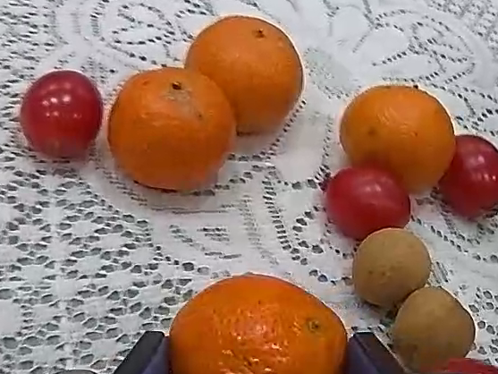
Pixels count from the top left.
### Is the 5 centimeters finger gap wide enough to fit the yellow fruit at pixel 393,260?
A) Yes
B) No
A) Yes

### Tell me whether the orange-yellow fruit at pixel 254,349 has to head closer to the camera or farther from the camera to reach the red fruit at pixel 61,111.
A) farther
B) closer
A) farther

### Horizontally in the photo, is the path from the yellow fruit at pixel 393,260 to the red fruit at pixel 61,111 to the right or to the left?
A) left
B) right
A) left

